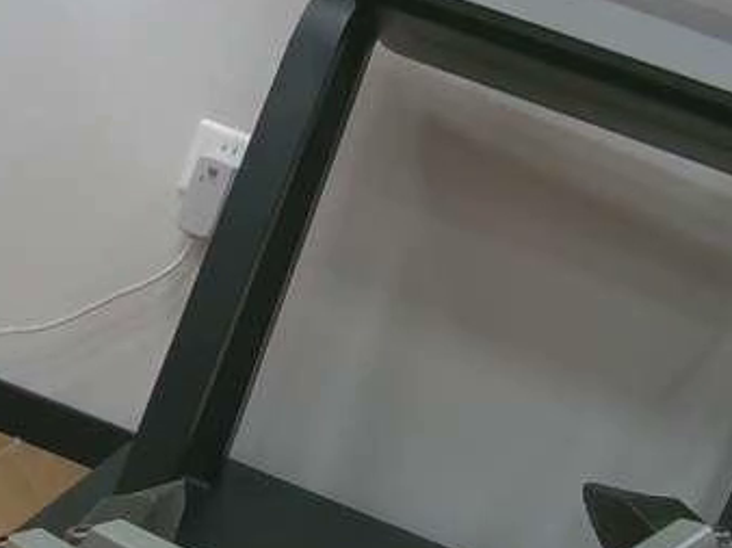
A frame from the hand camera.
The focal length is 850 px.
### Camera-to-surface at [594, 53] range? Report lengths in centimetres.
59.7 centimetres

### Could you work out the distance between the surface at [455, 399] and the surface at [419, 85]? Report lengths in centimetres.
34.7 centimetres

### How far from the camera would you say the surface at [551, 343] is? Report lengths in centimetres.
93.6 centimetres

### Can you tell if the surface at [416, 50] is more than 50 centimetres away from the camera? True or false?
True

